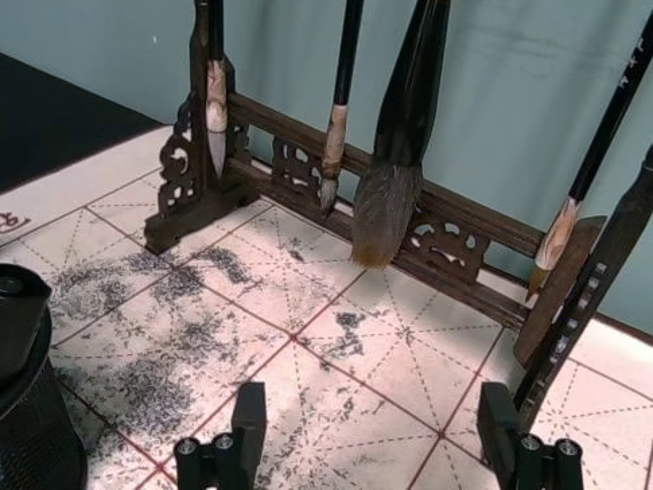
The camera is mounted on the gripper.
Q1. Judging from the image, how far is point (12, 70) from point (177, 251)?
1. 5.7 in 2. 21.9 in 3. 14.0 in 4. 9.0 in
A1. 3

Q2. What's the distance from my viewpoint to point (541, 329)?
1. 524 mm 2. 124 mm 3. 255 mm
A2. 3

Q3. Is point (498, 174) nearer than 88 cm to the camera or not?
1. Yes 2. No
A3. 1

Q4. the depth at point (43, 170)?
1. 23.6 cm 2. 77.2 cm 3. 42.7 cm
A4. 3

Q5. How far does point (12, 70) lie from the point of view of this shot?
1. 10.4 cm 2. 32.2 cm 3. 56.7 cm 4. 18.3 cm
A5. 3

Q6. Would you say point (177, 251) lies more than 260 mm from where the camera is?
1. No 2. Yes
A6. 2

